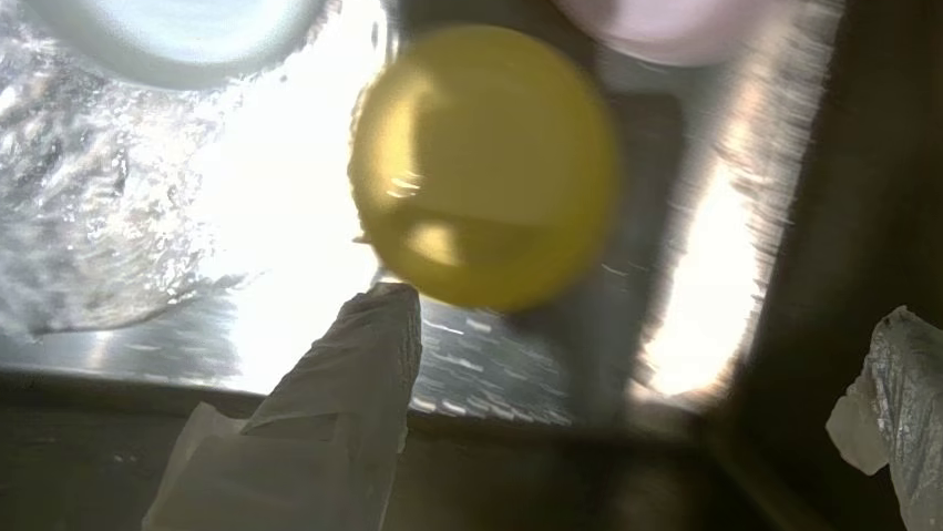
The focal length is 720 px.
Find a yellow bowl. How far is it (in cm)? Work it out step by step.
Location: (454, 213)
Edge pixels: (467, 304), (503, 28)
Apparent size = √((503 − 467)² + (304 − 28)²) = 278 px
Real size ≈ 12.6 cm
Distance = focal length × real size ÷ apparent size = 720 × 12.6 ÷ 278 = 32.6 cm
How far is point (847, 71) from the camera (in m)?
0.360
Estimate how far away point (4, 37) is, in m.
0.288
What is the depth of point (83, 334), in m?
0.326
